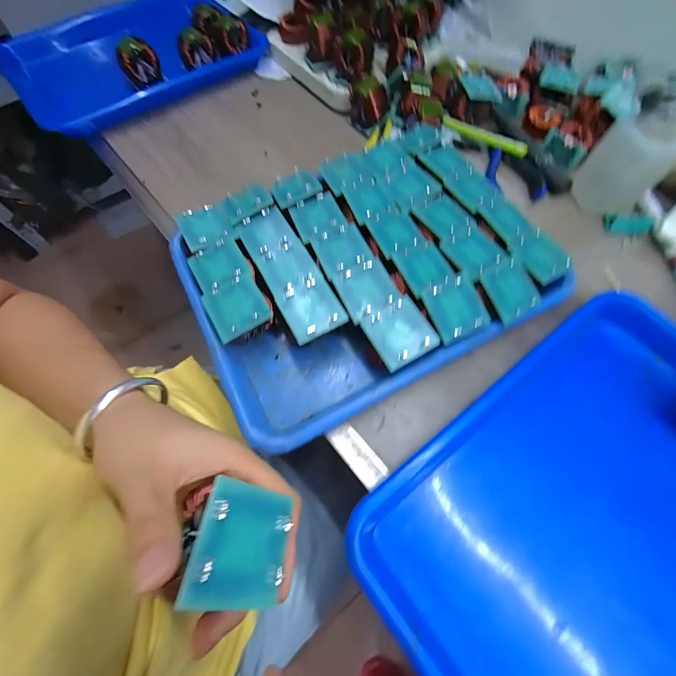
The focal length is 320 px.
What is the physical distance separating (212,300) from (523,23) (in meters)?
0.831

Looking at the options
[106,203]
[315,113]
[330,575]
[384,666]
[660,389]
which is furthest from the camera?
[106,203]

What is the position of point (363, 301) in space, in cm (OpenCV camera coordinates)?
(2.1, -3.0, 26.3)

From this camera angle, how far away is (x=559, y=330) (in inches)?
10.79

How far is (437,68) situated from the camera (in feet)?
1.437

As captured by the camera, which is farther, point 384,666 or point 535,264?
point 384,666

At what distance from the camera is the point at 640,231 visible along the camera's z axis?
1.156ft

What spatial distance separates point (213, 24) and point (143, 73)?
0.121 m

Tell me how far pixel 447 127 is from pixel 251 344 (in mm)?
379

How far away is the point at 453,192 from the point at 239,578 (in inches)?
13.62

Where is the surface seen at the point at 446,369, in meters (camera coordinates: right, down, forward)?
(0.098, 0.029, 0.290)

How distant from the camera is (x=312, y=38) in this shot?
42.9 centimetres

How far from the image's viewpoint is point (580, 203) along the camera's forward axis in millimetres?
369

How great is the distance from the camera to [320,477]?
40.1cm

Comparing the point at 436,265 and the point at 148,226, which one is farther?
the point at 148,226

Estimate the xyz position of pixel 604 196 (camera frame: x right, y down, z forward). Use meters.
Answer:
(0.297, -0.158, 0.354)

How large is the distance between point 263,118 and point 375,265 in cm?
35.0

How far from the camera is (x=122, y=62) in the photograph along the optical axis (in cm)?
43.1

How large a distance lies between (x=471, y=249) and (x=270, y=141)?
0.326 m

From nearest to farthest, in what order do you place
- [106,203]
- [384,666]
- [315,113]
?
[315,113]
[384,666]
[106,203]

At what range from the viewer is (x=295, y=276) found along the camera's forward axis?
274 millimetres

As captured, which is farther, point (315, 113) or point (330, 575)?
point (315, 113)

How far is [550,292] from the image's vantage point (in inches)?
11.22
